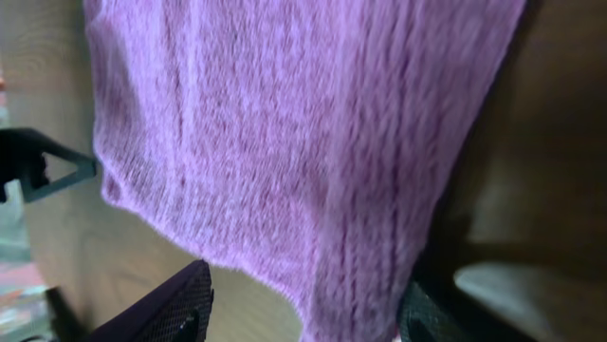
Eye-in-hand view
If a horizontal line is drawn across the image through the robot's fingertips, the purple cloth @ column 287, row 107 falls above it.
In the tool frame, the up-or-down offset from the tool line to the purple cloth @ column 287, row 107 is 0.044 metres up.
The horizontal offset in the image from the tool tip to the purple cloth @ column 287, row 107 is 0.005 metres to the left.
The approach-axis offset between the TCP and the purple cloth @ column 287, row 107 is 0.044 metres.
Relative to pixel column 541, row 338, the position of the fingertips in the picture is higher.
